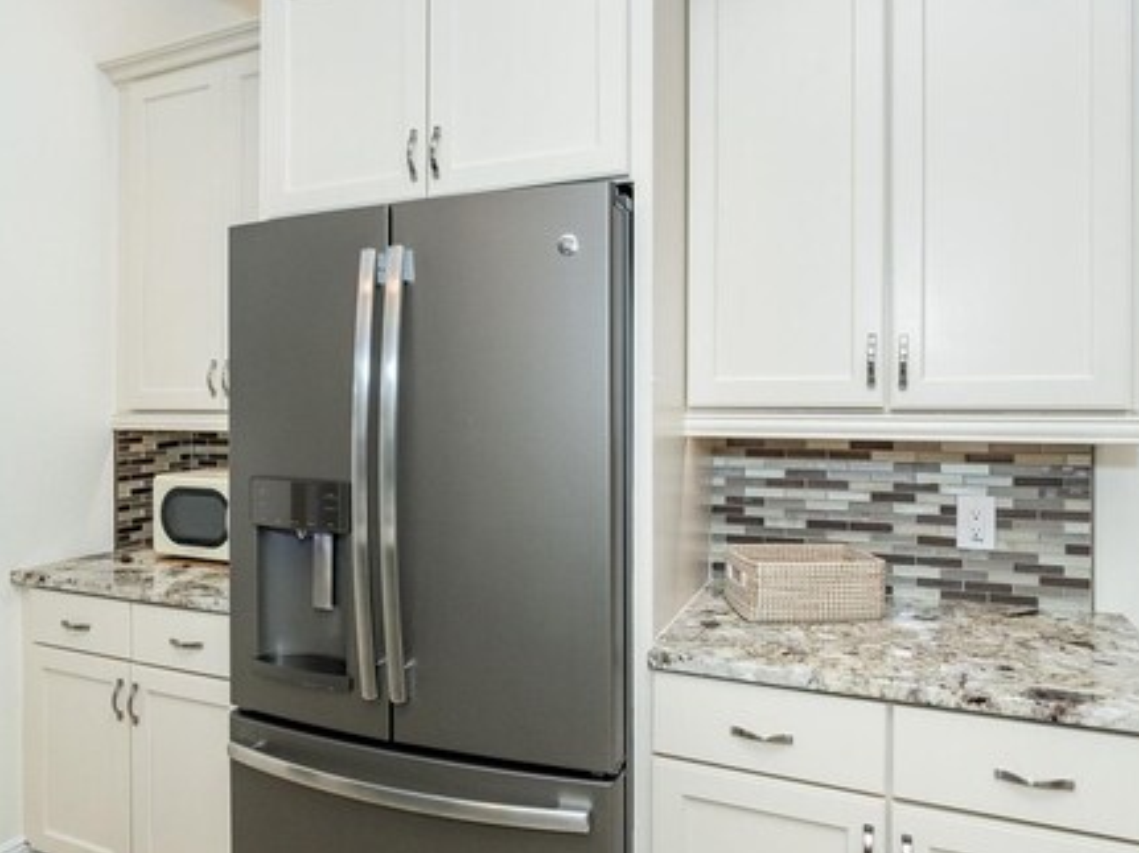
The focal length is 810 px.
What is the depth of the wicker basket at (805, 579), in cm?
170.8
